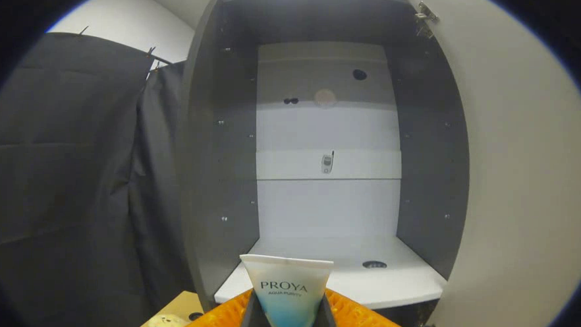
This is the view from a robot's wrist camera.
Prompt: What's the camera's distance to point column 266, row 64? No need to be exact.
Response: around 54 centimetres

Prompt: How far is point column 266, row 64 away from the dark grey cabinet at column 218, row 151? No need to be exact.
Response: around 38 centimetres

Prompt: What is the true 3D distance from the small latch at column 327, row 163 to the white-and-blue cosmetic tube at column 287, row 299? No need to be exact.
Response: around 41 centimetres

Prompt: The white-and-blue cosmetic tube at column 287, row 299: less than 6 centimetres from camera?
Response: no

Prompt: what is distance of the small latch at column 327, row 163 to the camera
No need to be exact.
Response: around 49 centimetres

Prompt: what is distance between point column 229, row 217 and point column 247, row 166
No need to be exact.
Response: around 15 centimetres

